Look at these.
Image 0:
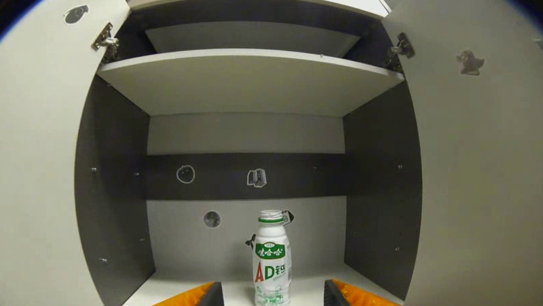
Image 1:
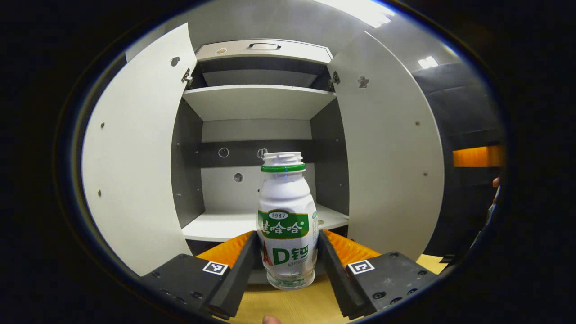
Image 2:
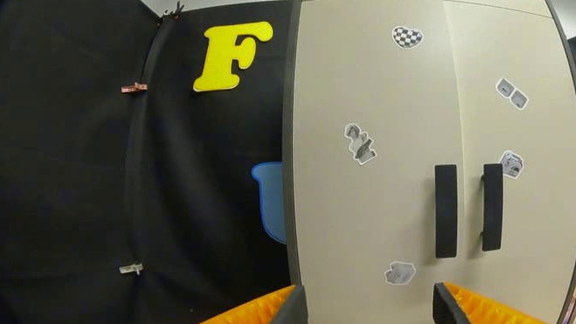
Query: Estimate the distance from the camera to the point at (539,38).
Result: Its depth is about 33.0 centimeters.
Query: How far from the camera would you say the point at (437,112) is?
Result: Looks like 38.8 centimeters.
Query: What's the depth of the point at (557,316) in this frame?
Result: The camera is 27.5 centimeters from the point at (557,316).
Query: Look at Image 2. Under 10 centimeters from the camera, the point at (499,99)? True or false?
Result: false
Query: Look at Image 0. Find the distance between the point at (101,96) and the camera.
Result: Roughly 26.7 centimeters.
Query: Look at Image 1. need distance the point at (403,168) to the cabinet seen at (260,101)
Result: Roughly 48.8 centimeters.
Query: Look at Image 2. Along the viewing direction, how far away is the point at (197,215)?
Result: Roughly 103.9 centimeters.
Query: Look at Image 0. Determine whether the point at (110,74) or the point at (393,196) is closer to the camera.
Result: The closer one is the point at (110,74).
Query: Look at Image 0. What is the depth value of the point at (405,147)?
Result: Maybe 32.4 centimeters.
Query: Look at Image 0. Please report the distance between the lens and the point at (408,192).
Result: 30.5 centimeters, roughly.
